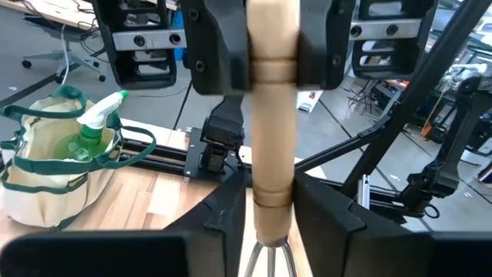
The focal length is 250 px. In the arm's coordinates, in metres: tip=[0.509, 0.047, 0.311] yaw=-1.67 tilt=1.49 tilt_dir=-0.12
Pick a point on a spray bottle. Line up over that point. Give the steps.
Spray bottle: at (82, 145)
Going straight down, the gripper lands at: (271, 184)
Error right in the picture ≈ -0.237 m
Error up in the picture ≈ 0.270 m
Picture right, in the arm's axes = (cos(yaw), sin(yaw)) = (cos(-1.67), sin(-1.67)) = (-0.099, -0.995)
Picture up, in the arm's axes = (-sin(yaw), cos(yaw)) = (0.995, -0.099)
Move = error right * picture right + error up * picture up = -0.237 * (-0.099, -0.995) + 0.270 * (0.995, -0.099) = (0.292, 0.209) m
New position = tip + move = (0.509, 0.047) + (0.292, 0.209) = (0.801, 0.256) m
Distance to move = sqrt(0.292^2 + 0.209^2) = 0.359 m
Lined up before the move (within 0.02 m)? 0.359 >= 0.02, so no
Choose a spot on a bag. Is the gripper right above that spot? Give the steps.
Bag: at (51, 187)
Going straight down, the gripper lands at: (271, 184)
Error right in the picture ≈ -0.210 m
Error up in the picture ≈ 0.162 m
Picture right, in the arm's axes = (cos(yaw), sin(yaw)) = (cos(-1.67), sin(-1.67)) = (-0.099, -0.995)
Picture up, in the arm's axes = (-sin(yaw), cos(yaw)) = (0.995, -0.099)
Move = error right * picture right + error up * picture up = -0.210 * (-0.099, -0.995) + 0.162 * (0.995, -0.099) = (0.182, 0.193) m
New position = tip + move = (0.509, 0.047) + (0.182, 0.193) = (0.691, 0.240) m
Distance to move = sqrt(0.182^2 + 0.193^2) = 0.265 m
Lined up (within 0.02 m)? 0.265 >= 0.02, so no
